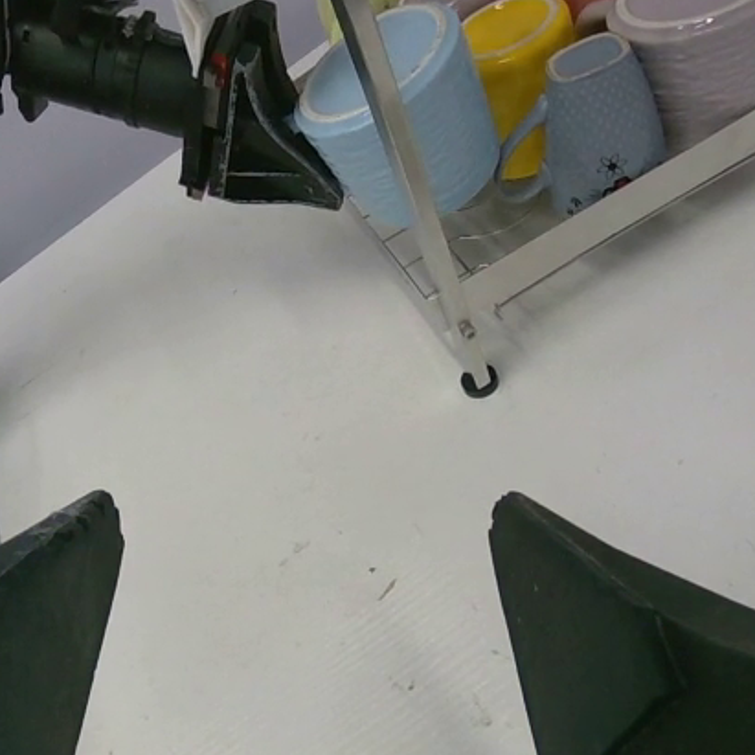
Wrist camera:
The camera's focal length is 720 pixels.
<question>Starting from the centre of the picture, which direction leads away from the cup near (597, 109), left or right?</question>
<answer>left</answer>
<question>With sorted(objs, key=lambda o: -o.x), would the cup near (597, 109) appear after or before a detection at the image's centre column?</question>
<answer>before</answer>
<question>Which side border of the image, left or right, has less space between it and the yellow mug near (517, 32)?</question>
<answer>right</answer>
